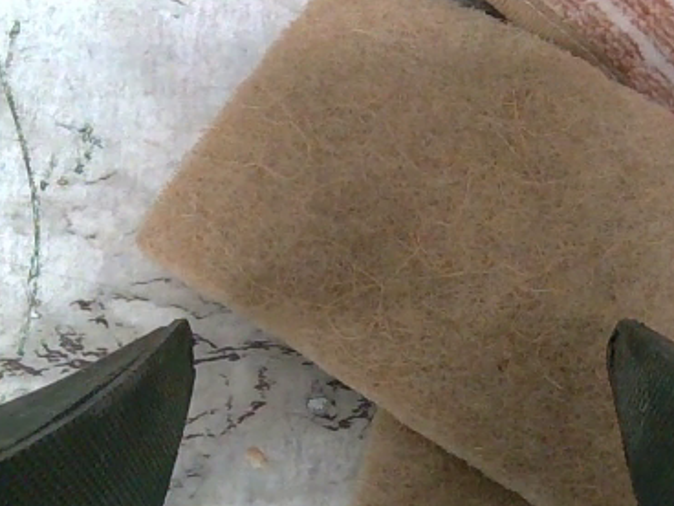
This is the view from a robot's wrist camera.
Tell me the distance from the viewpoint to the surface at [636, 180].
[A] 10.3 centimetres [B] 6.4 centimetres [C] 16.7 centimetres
C
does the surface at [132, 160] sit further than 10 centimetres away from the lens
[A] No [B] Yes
B
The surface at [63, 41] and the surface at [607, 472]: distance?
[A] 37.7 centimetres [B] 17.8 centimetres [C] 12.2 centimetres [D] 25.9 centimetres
B
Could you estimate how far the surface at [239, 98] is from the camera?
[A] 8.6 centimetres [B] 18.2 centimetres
B
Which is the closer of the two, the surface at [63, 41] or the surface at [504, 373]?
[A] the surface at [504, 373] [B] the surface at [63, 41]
A
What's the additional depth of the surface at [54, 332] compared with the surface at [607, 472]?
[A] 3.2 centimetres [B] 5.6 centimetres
A
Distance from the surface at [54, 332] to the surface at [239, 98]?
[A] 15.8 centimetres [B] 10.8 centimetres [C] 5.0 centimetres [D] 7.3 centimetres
D
